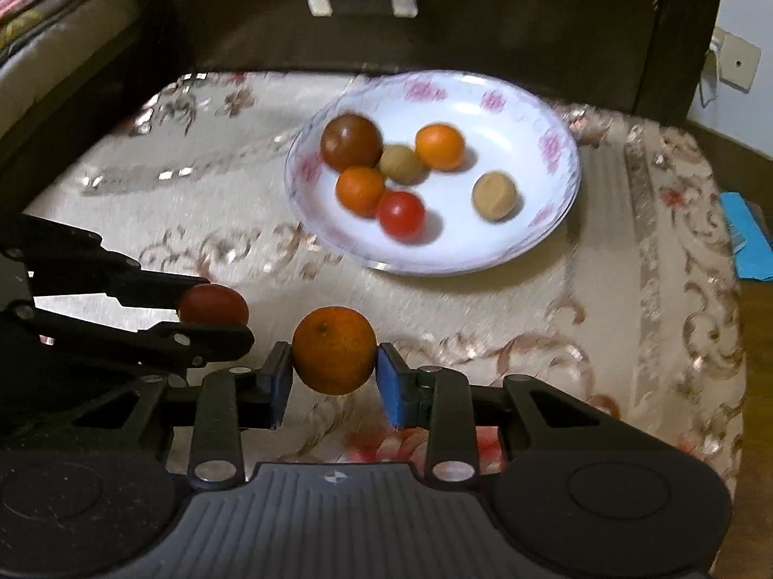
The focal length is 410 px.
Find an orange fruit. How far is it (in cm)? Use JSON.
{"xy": [334, 341], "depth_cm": 13.4}
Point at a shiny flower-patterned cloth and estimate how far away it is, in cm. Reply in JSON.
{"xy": [619, 311], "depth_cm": 18.0}
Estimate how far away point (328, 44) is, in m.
0.333
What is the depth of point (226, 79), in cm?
39.1
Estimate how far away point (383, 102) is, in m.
0.292
